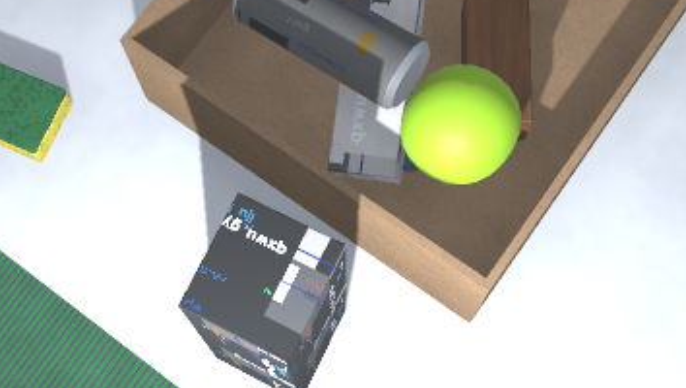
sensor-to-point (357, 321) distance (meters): 0.859
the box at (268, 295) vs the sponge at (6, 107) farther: sponge
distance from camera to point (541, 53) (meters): 0.913
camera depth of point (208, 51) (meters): 0.914
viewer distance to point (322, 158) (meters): 0.890
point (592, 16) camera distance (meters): 0.921
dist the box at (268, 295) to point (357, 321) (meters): 0.218
